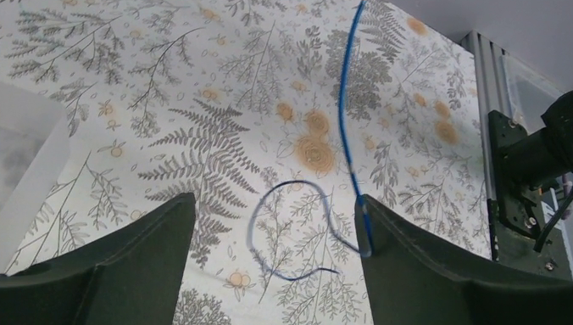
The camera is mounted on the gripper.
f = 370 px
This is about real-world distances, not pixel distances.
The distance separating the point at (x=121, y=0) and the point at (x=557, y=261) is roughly 59 centimeters.
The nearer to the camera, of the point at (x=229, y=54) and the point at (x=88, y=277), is the point at (x=88, y=277).
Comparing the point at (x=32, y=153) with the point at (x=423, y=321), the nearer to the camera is the point at (x=423, y=321).
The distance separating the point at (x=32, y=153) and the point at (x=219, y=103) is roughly 16 centimeters.
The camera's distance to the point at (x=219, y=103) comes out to 36 centimeters.
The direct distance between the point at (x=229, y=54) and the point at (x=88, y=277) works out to 36 centimeters.
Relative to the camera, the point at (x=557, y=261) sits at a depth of 45 centimeters.
